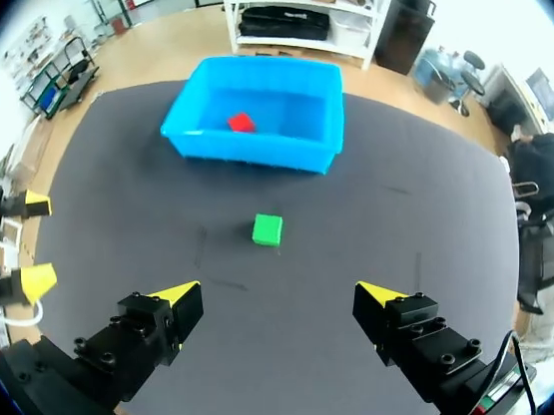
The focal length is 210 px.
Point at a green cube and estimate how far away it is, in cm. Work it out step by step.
Pixel: (267, 233)
Opposite edges: (265, 244), (269, 216)
Size in pixels = sqrt((269 - 265)^2 + (244 - 216)^2) = 28 px
Real size: about 3.3 cm
Distance from the camera = focal length * real size / size in pixels = 210 * 3.3 / 28 = 24.8 cm
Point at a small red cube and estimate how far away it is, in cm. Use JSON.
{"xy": [242, 124], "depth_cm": 27.2}
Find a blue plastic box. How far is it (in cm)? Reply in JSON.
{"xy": [290, 97], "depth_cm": 32.5}
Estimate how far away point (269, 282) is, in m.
0.246
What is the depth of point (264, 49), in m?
1.343
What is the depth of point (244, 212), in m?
0.270
